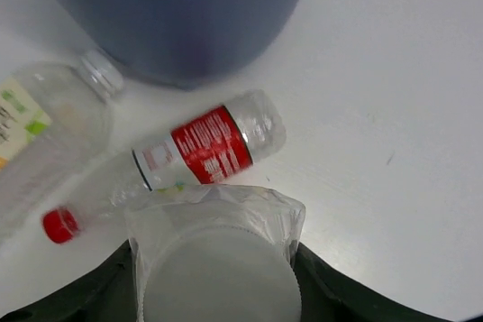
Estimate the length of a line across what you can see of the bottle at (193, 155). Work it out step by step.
True size ~ 22.7 cm
Edges: (44, 229), (278, 114)
Apparent size = sqrt((278 - 44)**2 + (229 - 114)**2) = 261 px
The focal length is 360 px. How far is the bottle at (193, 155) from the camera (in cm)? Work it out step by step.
Depth = focal length * true size / apparent size = 360 * 22.7 / 261 = 31.3 cm
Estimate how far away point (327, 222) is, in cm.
35.8
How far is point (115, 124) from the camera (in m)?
0.354
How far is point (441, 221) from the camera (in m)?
0.361
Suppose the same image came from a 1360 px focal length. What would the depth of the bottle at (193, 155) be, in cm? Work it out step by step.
Depth = focal length * true size / apparent size = 1360 * 22.7 / 261 = 118.3 cm
